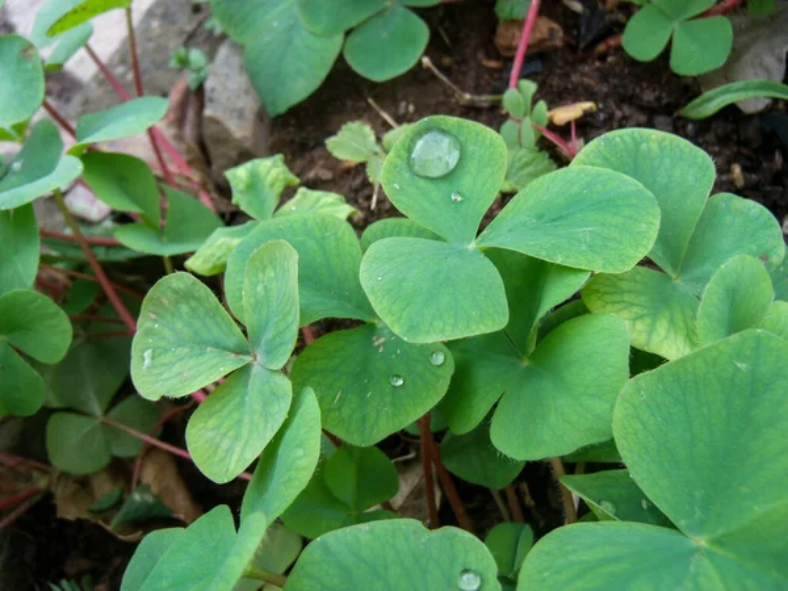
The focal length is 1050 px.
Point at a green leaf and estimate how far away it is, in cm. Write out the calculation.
Position in the image: (579, 221)
Opposite edges: (487, 226), (658, 218)
Apparent size = √((658 − 487)² + (226 − 218)²) = 171 px
Physical size ≈ 2.3 cm
Depth = focal length × physical size ÷ apparent size = 1050 × 2.3 ÷ 171 = 14.1 cm
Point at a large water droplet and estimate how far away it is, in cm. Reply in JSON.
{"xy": [435, 154], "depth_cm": 15.1}
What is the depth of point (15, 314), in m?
0.172
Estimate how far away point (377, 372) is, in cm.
14.6
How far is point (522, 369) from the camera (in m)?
0.144
